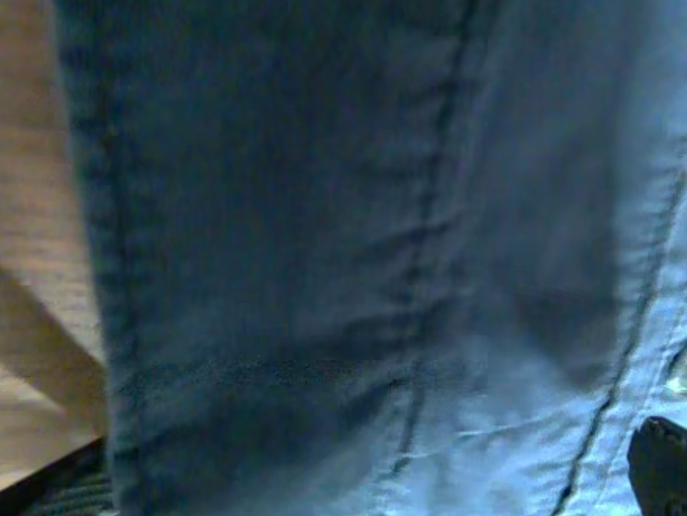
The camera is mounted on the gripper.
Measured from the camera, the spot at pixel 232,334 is 3.7 inches away.
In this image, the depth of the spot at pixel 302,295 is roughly 3.8 inches.
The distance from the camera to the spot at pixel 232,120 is 3.2 inches.
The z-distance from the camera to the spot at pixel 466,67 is 3.5 inches.
